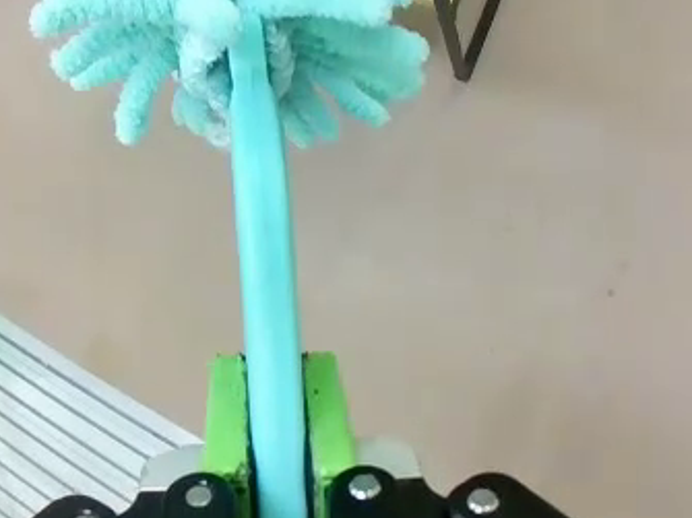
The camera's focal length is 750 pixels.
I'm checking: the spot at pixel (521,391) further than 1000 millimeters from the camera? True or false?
false
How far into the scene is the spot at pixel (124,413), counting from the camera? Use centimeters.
approx. 80.9 centimeters
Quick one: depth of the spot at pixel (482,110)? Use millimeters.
approx. 596 millimeters
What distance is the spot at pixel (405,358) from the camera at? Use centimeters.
approx. 60.3 centimeters
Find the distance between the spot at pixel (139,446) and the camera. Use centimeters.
approx. 80.3 centimeters
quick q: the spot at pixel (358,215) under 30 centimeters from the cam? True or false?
false
